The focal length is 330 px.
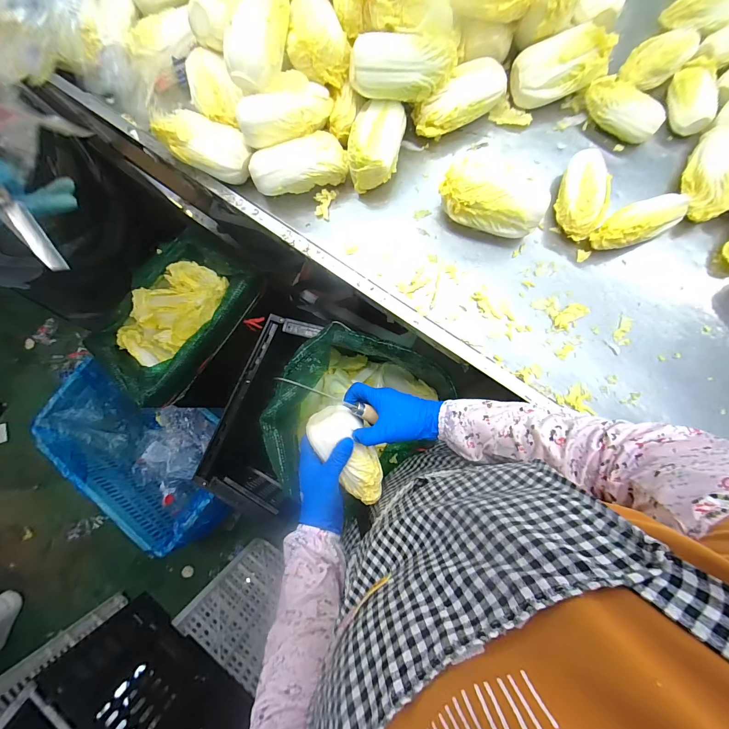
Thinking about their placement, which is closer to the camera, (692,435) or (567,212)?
(692,435)

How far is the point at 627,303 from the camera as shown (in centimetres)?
48.1

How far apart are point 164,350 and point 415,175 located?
696 mm

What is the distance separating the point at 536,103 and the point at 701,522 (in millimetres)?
582

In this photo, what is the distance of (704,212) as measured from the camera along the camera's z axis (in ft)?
1.511

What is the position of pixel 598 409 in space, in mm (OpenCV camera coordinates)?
(330, 63, 467)

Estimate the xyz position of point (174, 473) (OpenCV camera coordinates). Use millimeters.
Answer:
(-690, 396, 1206)

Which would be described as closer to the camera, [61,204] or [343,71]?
[61,204]

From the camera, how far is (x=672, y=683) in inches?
5.07

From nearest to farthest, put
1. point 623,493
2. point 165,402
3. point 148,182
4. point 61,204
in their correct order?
point 623,493 < point 61,204 < point 165,402 < point 148,182

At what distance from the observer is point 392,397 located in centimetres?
43.3

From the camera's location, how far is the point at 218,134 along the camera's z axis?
514mm

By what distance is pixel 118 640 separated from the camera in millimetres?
583

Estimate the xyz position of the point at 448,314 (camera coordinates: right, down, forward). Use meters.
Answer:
(0.127, -0.075, 0.499)

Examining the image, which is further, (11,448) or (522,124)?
(11,448)

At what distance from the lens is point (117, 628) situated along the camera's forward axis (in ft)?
1.967

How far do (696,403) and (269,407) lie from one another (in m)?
0.681

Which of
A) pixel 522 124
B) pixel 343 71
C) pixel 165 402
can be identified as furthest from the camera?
pixel 165 402

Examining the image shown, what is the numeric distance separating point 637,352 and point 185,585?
1.644m

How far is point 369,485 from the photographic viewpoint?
1.466 ft

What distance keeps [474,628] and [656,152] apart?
2.258 ft

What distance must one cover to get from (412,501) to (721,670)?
23.2cm

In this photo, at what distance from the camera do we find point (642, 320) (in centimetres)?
47.7
